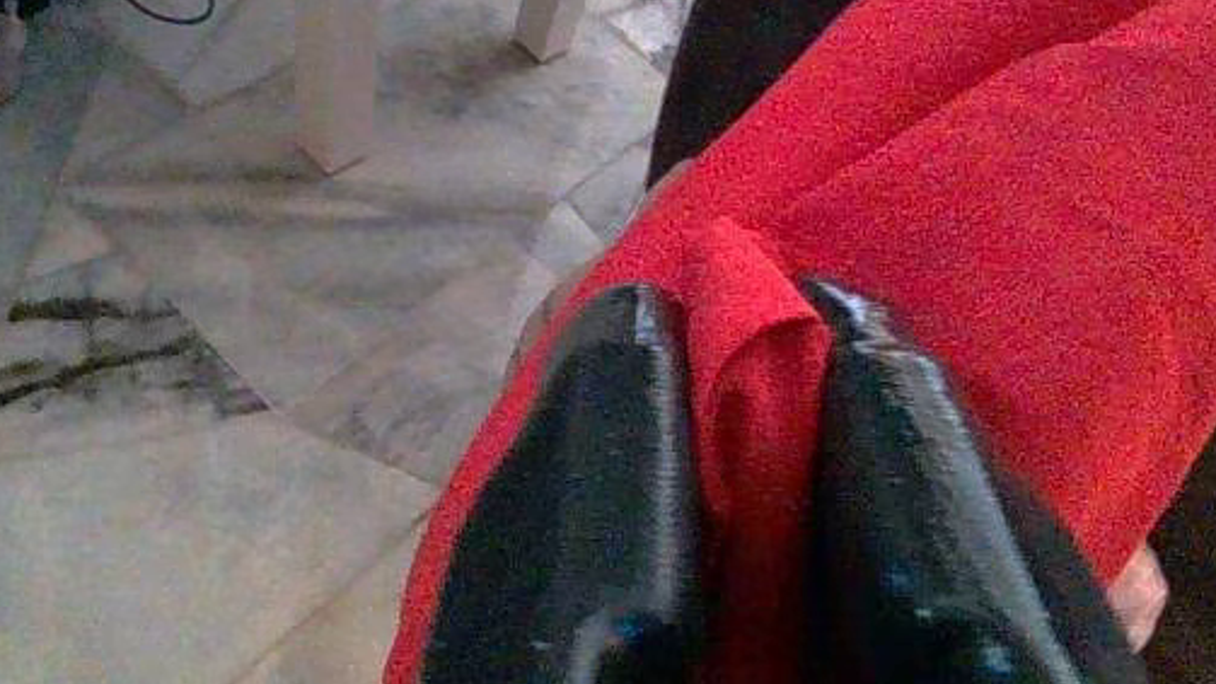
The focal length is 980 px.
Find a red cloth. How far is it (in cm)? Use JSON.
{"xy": [1081, 136], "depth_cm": 10.3}
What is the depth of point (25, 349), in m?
0.727
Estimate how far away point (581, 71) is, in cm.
103.6
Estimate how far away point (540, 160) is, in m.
0.956
